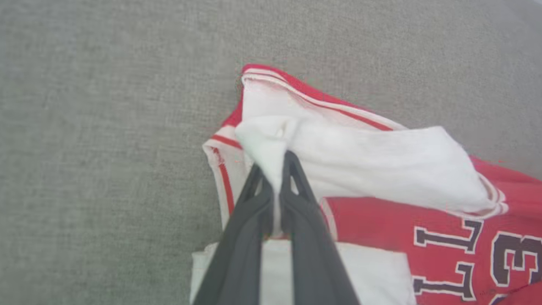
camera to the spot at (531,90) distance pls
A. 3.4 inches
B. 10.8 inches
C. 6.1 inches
B. 10.8 inches

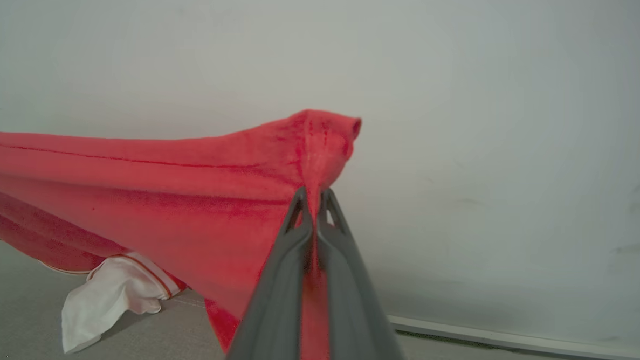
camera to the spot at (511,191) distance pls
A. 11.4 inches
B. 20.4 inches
A. 11.4 inches

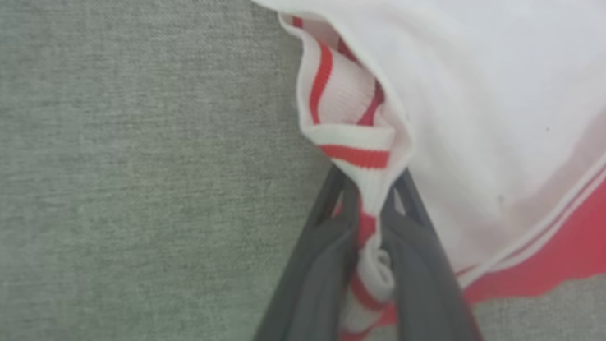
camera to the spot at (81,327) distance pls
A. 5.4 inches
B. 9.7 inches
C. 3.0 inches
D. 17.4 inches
A. 5.4 inches

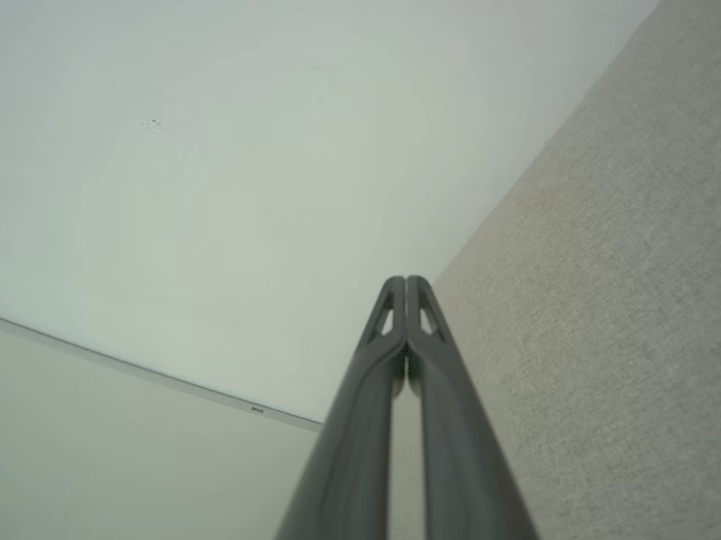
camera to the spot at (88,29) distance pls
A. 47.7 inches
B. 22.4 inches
B. 22.4 inches

